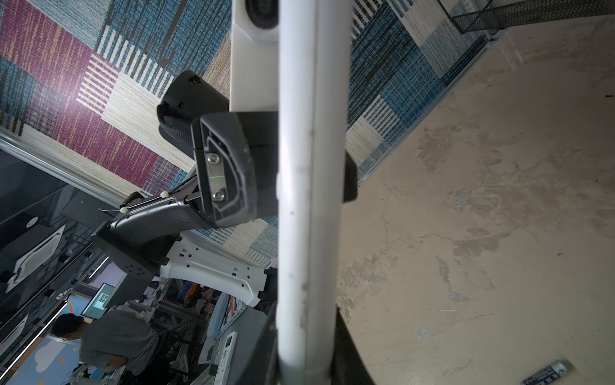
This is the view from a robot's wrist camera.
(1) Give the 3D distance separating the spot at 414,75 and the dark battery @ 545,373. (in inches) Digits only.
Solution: 24.3
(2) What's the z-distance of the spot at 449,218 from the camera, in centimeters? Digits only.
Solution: 37.1
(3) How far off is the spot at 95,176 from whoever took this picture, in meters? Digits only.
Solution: 0.659
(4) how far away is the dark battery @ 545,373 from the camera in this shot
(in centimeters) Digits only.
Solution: 20.9
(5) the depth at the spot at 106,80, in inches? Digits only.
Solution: 21.7
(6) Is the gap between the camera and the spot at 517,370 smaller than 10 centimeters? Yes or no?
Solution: no
